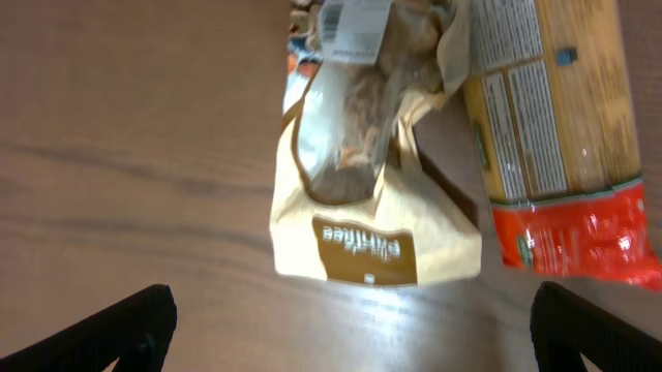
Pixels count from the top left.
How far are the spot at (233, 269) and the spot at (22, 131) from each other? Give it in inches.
8.9 inches
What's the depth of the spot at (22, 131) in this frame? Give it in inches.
11.6 inches
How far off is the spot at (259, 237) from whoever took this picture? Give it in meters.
0.273 meters
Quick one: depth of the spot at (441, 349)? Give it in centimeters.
26.2 centimeters
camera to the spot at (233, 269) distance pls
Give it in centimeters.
28.4 centimeters
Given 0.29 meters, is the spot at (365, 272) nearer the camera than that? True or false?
True
